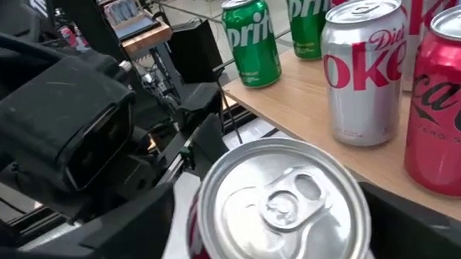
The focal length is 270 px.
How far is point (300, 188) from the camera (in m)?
0.092
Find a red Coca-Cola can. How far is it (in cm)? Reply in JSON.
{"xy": [458, 151], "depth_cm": 17.4}
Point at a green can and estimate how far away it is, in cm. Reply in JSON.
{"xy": [248, 25], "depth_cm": 35.6}
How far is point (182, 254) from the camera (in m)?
0.424
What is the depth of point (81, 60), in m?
0.131
